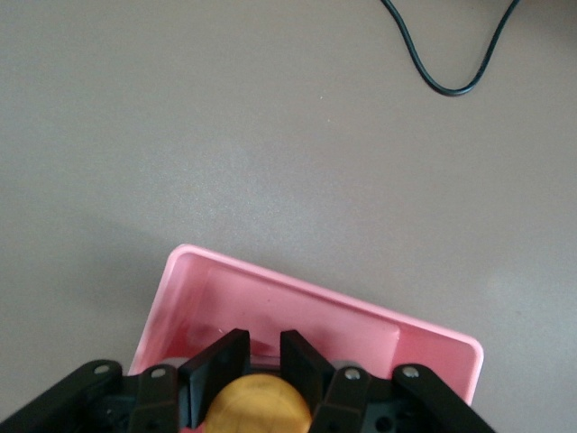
Work out whether the yellow button located at [259, 407] or the pink box located at [297, 308] is the more distant one. Answer: pink box
At what distance from the camera does the spot at pixel [482, 271] appear (mm)? Roughly is fine. Leave out the unit. Answer: 232
Say how far the yellow button located at [259, 407] is from the pink box located at [297, 308]. Answer in mm. Roughly is fine. Leave out the unit. Answer: 100
How far is the spot at pixel [339, 175] from me, looking through this camera (mm)? Roughly is fine. Leave out the unit. Answer: 229
The spot at pixel [471, 310] to the spot at pixel [141, 358], how far (mm)? Roughly is fine. Leave out the unit. Answer: 200
Checking: how far is the spot at pixel [367, 111] from my camera right now (mm)? Roughly is fine. Leave out the unit. Answer: 235
